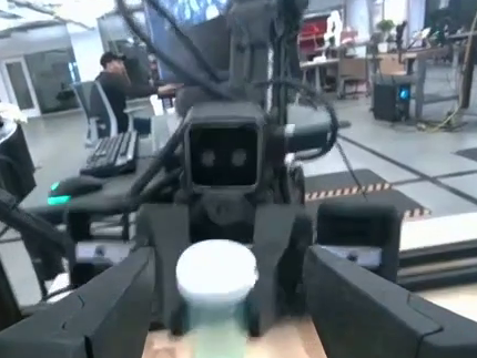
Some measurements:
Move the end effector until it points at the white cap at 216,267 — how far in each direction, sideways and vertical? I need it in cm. left 0.4 centimeters, down 0.7 centimeters
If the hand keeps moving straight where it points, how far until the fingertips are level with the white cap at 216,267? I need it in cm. around 0.9 centimeters
